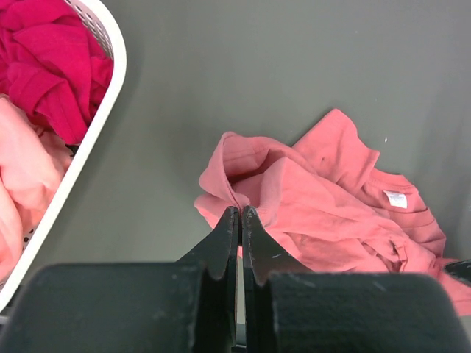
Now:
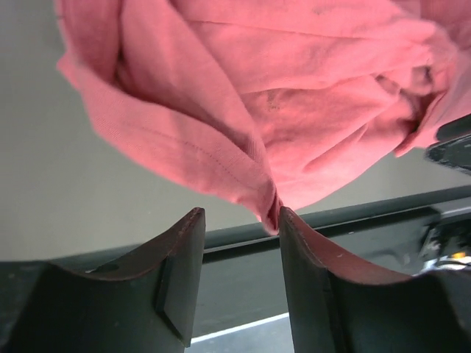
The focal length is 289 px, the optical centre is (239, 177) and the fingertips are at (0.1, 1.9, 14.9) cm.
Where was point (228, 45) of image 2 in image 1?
[294, 210]
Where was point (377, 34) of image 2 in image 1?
[364, 220]
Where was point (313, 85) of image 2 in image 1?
[331, 238]
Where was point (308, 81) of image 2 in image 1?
[330, 235]
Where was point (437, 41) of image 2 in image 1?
[394, 229]
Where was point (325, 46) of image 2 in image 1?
[339, 221]
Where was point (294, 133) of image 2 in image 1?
[313, 261]
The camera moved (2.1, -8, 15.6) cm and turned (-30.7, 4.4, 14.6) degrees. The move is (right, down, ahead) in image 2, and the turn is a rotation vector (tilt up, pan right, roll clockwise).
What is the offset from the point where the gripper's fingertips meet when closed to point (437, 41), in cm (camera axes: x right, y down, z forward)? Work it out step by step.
Match in image 1: (394, 229)
Lens distortion: small
Without the rotation = (394, 229) rotated by (30.7, -4.4, -14.6) degrees = (366, 30)
Parallax in x = 366 - 437 = -71 px
Pixels from centre = 366 - 239 = 127 px
Depth = (focal length * move right - pixels from centre * move ahead) / parallax = (289 * 2.1 - 127 * 15.6) / (-71) = (606.9 - 1981.2) / (-71) = -1374.3 / (-71) = 19.4 cm
Right of the camera ≈ 13.6 cm
Down from the camera ≈ -9.2 cm
From the fingertips = (right, down, depth) - fingertips = (13.6, -9.2, 19.4) - (0.1, 1.9, 14.9) = (13.5, -11.1, 4.5) cm
Between the fingers? no
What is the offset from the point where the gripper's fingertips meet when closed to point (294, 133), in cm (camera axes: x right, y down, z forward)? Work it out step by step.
Match in image 1: (313, 261)
Lens distortion: small
Without the rotation = (313, 261) rotated by (30.7, -4.4, -14.6) degrees = (288, 85)
Parallax in y = 85 - 133 = -48 px
Pixels from centre = 85 - 177 = -92 px
Depth = (focal length * move down - pixels from centre * move ahead) / parallax = (289 * (-8) - (-92) * 15.6) / (-48) = (-2312 - (-1435.2)) / (-48) = -876.8 / (-48) = 18.3 cm
Right of the camera = (x - centre x) * depth / focal length = (294 - 239) * 18.3 / 289 = 3.5 cm
Down from the camera = (y - centre y) * depth / focal length = (133 - 177) * 18.3 / 289 = -2.8 cm
From the fingertips = (right, down, depth) - fingertips = (3.5, -2.8, 18.3) - (0.1, 1.9, 14.9) = (3.4, -4.7, 3.4) cm
Between the fingers? no
